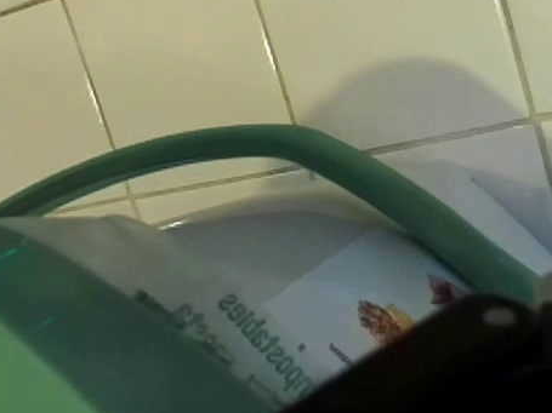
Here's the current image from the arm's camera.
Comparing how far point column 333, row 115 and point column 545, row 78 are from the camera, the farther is point column 333, row 115.
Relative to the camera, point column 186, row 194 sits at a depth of 459 millimetres.
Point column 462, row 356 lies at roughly 110 millimetres from the camera.
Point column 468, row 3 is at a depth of 336 millimetres.
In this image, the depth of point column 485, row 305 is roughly 119 millimetres.
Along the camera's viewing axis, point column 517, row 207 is 354 millimetres out.
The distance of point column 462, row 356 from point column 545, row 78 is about 241 millimetres.
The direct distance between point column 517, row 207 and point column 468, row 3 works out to 86 millimetres.
